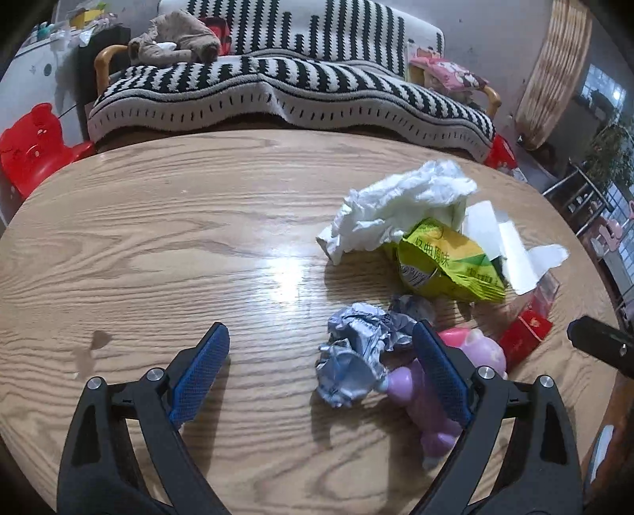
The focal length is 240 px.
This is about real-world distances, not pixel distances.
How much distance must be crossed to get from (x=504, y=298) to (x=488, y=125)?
3.742 feet

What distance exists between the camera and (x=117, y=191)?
0.184m

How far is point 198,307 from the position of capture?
0.437 feet

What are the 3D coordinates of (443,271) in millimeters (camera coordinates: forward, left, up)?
(117, -67, -8)

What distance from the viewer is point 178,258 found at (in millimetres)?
151

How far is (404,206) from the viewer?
0.452 feet

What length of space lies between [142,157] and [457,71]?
128.3 centimetres

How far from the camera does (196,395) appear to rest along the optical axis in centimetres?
7.2

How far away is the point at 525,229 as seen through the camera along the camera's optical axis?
0.912 feet

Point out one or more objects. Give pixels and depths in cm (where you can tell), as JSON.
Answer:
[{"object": "white tissue wad", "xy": [400, 206], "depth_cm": 13.8}, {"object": "brown stuffed toy", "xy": [174, 35]}, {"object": "wooden table", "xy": [158, 246], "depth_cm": 15.5}, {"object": "yellow-green snack bag", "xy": [447, 261], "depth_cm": 12.2}, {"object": "crumpled silver foil wrapper", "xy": [356, 352], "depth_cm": 10.2}, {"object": "pink-purple toy", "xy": [431, 400], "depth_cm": 8.9}]

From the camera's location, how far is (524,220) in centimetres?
29.9

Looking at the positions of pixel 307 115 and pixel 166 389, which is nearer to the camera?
pixel 166 389

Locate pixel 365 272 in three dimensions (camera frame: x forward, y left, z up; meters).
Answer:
(0.172, -0.034, -0.011)

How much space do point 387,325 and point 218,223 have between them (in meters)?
0.142

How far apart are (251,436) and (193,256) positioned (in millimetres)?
121

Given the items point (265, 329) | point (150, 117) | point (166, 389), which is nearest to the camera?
point (166, 389)

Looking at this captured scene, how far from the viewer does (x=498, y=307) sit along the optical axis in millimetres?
172
